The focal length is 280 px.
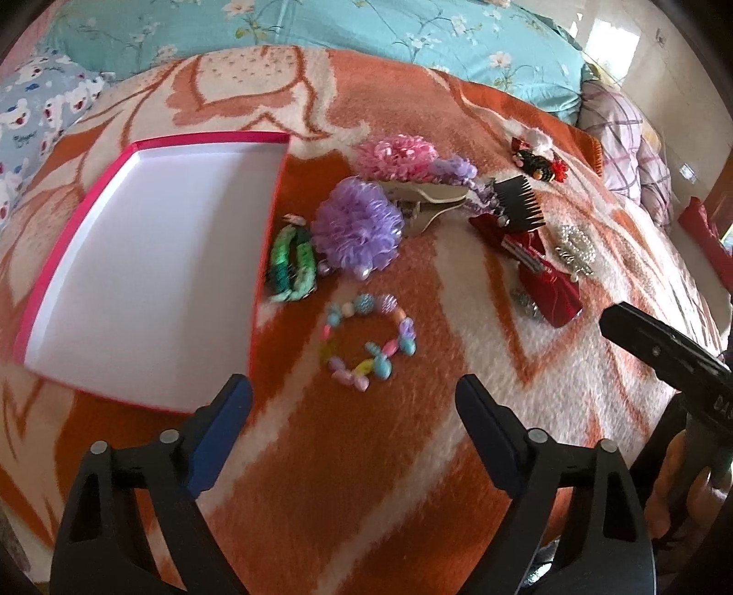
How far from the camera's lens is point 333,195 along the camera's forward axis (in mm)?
223

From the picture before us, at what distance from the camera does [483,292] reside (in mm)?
194

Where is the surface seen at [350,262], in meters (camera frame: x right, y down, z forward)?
(-0.002, -0.027, 0.197)

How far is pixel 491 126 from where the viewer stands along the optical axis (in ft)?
1.261

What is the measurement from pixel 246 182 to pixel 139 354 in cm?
18.9

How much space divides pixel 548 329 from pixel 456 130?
32.7cm

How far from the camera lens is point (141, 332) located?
0.157m

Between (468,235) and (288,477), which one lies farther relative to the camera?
(468,235)

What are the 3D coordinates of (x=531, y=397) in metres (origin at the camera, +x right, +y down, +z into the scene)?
(0.116, 0.063, 0.150)

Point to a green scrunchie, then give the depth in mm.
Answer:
(293, 266), 210 mm

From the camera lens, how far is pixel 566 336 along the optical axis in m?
0.177

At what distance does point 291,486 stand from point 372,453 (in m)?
0.050

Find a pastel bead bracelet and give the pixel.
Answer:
(367, 341)

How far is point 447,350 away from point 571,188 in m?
0.408

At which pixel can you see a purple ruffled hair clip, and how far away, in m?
(358,229), 0.195 m

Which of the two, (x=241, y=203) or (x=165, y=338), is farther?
(x=241, y=203)

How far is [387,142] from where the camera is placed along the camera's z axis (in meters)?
0.262

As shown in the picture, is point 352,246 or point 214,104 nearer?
point 352,246

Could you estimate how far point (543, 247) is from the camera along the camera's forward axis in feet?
0.729

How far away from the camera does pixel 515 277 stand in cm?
20.6
